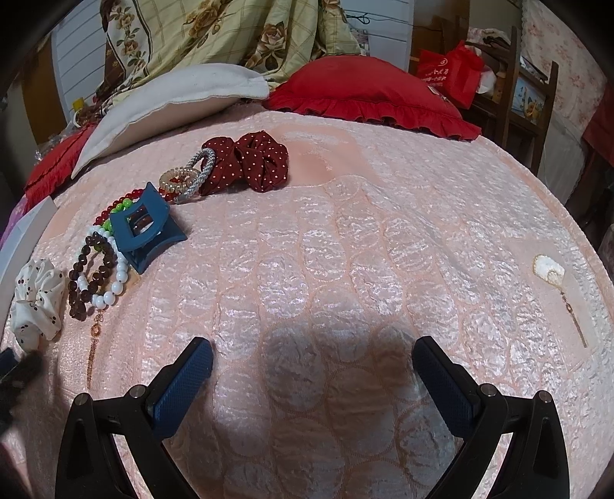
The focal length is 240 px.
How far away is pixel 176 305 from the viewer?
0.125 m

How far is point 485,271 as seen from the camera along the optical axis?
13.6 cm

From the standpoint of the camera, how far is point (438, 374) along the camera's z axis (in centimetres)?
7.8

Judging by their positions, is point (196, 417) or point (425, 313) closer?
point (196, 417)

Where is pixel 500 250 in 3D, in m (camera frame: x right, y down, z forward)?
(0.159, -0.018, 0.148)

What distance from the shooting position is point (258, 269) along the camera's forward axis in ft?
0.457

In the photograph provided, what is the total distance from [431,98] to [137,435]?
1.545ft

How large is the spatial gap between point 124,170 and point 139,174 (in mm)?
59

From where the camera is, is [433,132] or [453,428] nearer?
[453,428]

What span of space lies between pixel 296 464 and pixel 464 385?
0.251 feet

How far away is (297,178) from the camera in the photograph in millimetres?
197

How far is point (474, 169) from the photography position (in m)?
0.230

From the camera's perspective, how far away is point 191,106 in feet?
0.863

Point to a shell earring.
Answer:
(549, 271)

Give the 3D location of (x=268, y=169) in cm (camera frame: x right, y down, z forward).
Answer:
(-3.4, -8.6, 18.3)

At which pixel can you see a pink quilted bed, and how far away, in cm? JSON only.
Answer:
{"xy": [345, 250], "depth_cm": 14.8}

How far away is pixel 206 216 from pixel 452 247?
0.617 feet

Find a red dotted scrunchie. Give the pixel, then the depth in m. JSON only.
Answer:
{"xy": [250, 165], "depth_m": 0.176}

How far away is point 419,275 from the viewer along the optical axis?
0.135m

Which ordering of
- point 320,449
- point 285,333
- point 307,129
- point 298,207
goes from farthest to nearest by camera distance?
point 307,129 > point 298,207 > point 285,333 > point 320,449
